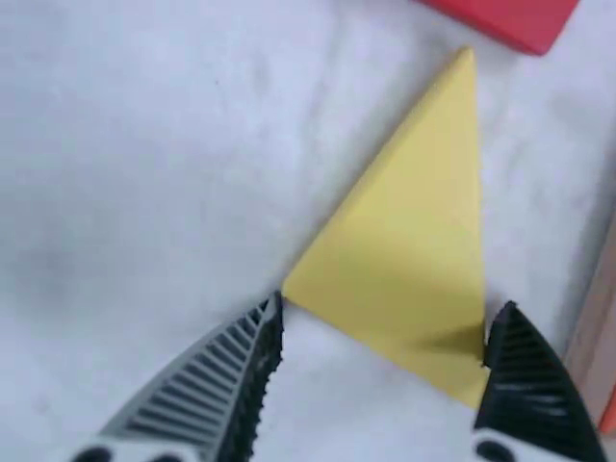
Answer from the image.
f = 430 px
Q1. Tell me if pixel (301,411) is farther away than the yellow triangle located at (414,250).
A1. yes

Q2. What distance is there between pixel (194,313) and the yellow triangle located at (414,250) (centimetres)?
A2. My estimate is 6.3 centimetres.

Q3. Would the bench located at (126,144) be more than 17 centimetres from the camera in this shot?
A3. no

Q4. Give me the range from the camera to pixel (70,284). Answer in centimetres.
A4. I'd estimate 12.0 centimetres.

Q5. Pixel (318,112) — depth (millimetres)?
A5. That's 102 millimetres.

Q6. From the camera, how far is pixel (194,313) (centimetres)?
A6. Depth: 12.3 centimetres.

